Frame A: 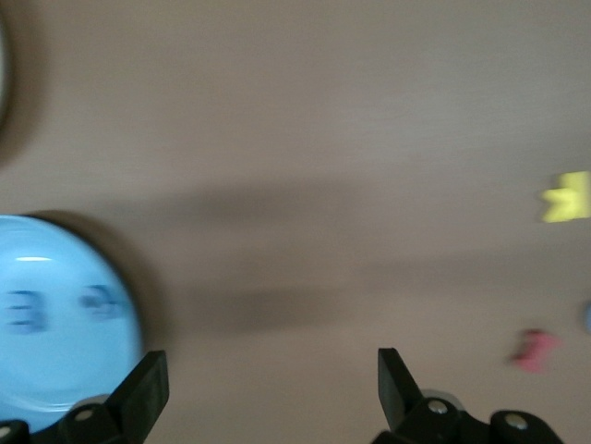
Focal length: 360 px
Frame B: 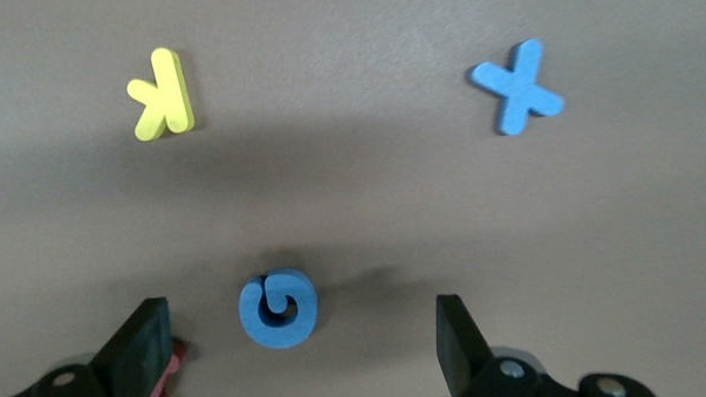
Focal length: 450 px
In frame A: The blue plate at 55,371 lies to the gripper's left.
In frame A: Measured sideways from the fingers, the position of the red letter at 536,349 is 0.195m right.
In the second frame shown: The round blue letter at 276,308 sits 0.024m from the gripper's fingertips.
